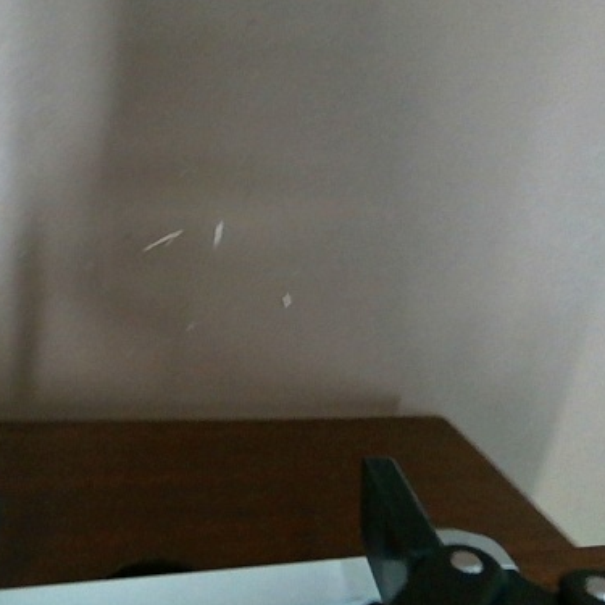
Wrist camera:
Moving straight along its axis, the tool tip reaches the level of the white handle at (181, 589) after 1.7 centimetres.
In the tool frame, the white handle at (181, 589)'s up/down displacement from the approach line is 4.4 centimetres down.
